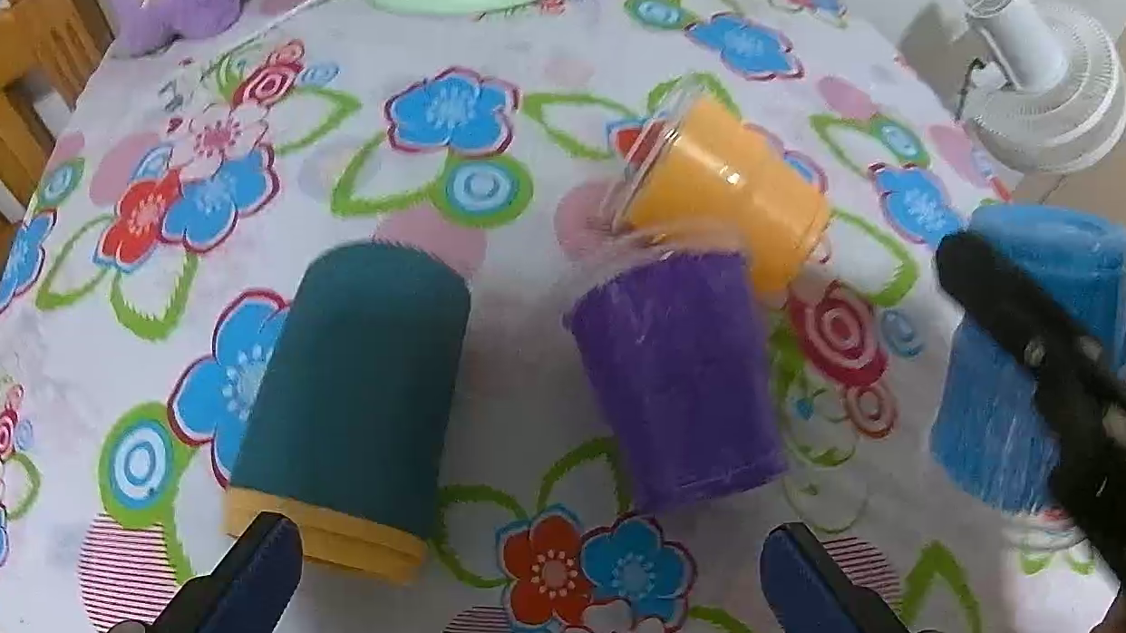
Prompt: Determine whether the purple cup at pixel column 670, row 334 is narrower than 10 centimetres. Yes or no?
Response: Yes.

Prompt: For this image, determine the depth of the purple cup at pixel column 670, row 334. Tell me briefly.
Response: Somewhere near 15.9 centimetres.

Prompt: Could you estimate how far the orange cup at pixel column 695, row 166 is from the camera? Tell me briefly.
Response: I'd say 19.4 centimetres.

